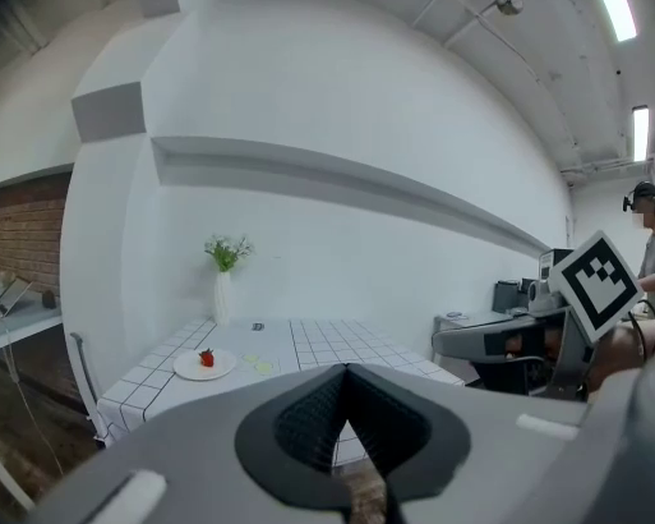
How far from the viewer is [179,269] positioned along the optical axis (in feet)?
2.30

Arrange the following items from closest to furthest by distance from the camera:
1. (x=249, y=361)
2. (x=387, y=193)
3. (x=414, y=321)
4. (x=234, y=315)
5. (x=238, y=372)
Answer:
(x=238, y=372) → (x=249, y=361) → (x=234, y=315) → (x=387, y=193) → (x=414, y=321)

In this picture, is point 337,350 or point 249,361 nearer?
point 249,361

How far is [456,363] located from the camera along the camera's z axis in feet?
3.91

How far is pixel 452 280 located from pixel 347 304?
2.326ft

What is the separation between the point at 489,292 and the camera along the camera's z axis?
46.37 inches

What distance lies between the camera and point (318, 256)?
83.5cm

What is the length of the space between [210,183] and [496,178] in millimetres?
1549

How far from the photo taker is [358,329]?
803 millimetres

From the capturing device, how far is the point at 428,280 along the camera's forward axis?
99.8 cm

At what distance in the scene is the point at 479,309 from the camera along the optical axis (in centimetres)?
116.4

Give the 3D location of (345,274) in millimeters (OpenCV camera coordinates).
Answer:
(81, 55, 873)

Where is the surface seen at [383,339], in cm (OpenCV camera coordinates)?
(22.1, 30.9, 70.9)

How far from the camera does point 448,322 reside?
3.322 ft

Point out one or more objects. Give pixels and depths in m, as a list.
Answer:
- strawberry (207, 359): 0.410 m

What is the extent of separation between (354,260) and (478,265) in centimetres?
94.7

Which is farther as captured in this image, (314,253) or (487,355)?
(314,253)

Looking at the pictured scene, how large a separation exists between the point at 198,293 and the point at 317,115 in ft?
2.71
